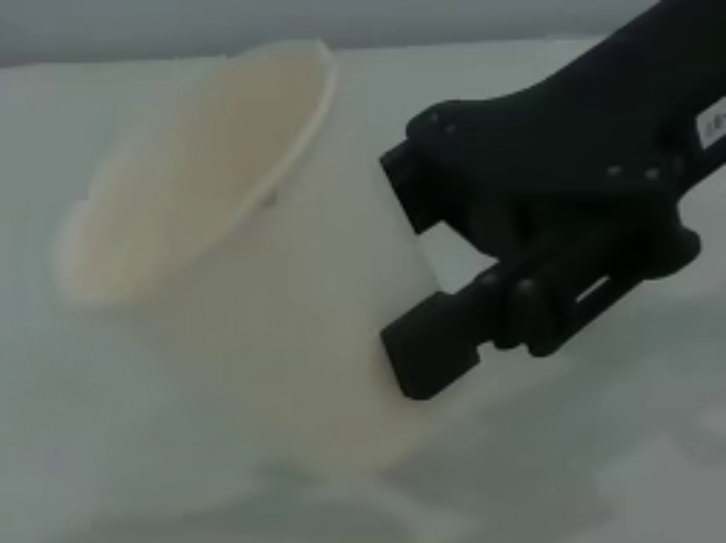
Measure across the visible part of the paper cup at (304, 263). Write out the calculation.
True size ~ 6.8 cm
Edges: (144, 337), (404, 218)
Apparent size = sqrt((404 - 144)**2 + (337 - 218)**2) = 286 px
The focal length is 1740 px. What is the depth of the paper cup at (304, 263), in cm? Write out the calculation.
Distance = focal length * true size / apparent size = 1740 * 6.8 / 286 = 41.4 cm
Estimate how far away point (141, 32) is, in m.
0.906
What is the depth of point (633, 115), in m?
0.408
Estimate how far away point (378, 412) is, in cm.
40.9
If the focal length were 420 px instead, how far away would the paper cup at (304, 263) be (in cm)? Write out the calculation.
Distance = focal length * true size / apparent size = 420 * 6.8 / 286 = 10.0 cm
